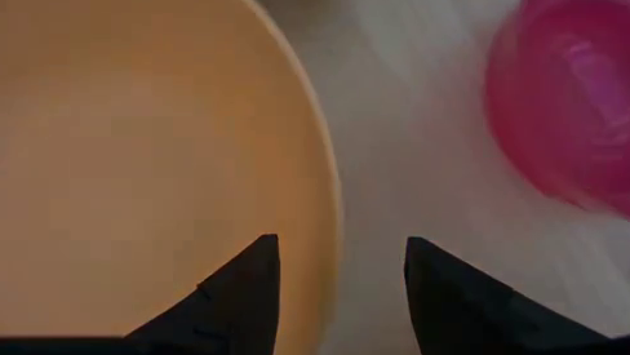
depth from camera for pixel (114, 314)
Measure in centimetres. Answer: Estimated at 16.0 centimetres.
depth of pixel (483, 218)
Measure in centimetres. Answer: It's roughly 17.9 centimetres from the lens.
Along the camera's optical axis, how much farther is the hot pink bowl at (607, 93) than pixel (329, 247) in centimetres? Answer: Close to 7.0 centimetres.
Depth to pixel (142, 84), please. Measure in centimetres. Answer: Maybe 16.0 centimetres.
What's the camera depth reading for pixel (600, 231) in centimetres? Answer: I'd say 18.4 centimetres.
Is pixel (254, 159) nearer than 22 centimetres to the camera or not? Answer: yes
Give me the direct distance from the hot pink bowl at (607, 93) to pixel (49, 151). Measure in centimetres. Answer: ~23.7 centimetres
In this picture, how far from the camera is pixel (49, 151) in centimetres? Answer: Roughly 16.1 centimetres from the viewpoint.
